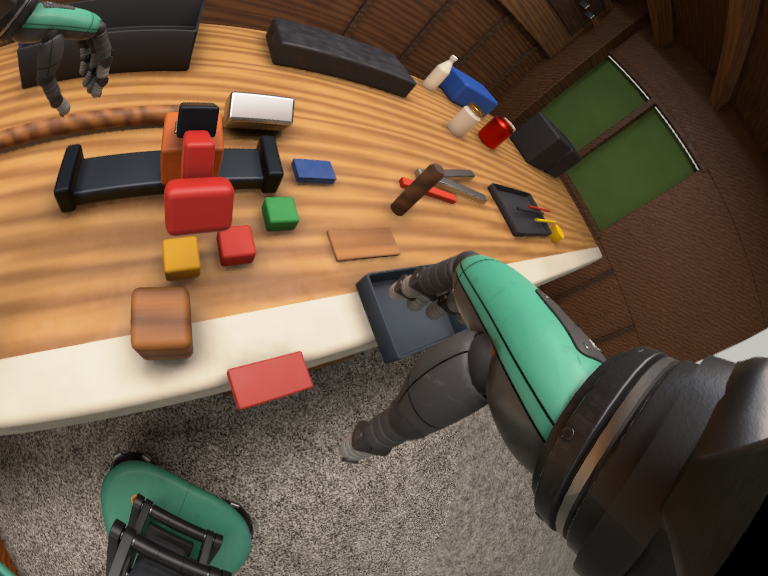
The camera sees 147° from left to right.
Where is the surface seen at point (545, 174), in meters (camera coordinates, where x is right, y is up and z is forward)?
(1.050, 0.738, 1.654)

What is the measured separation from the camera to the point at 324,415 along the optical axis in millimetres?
1271

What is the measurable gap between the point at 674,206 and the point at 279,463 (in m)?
3.463

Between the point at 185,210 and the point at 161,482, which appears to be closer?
the point at 185,210

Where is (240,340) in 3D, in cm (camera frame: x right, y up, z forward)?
(-18.4, -6.7, 35.0)

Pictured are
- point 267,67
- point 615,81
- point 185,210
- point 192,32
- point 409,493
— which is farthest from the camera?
point 615,81

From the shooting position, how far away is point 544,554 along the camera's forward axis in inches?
61.53

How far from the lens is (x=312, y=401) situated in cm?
127.0

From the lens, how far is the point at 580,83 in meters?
2.221

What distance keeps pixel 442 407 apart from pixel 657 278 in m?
3.137

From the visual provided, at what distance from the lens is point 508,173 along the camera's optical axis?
1172mm

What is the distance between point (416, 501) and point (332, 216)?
4.954 ft

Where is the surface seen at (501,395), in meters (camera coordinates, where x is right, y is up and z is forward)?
(0.034, -0.031, 0.078)

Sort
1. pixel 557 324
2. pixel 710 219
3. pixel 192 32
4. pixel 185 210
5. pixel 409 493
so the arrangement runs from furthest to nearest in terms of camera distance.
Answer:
pixel 710 219 > pixel 409 493 > pixel 192 32 > pixel 185 210 > pixel 557 324

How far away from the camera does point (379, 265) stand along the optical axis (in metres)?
0.533

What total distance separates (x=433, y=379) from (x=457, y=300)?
0.122 ft

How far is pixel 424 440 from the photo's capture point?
1.493 meters

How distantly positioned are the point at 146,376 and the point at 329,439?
1.135m

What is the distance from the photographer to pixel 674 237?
1.767 m

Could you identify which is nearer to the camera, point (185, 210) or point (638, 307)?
point (185, 210)

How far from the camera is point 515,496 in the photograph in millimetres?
1664

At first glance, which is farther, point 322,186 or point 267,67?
point 267,67

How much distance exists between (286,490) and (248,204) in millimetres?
1176
